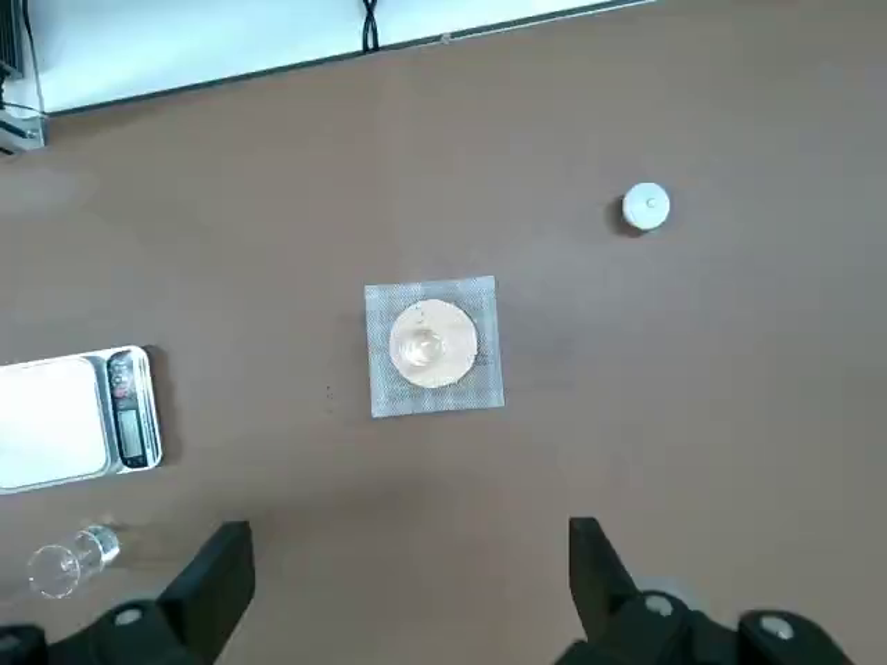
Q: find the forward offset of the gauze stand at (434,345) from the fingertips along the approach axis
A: about 35.2 cm
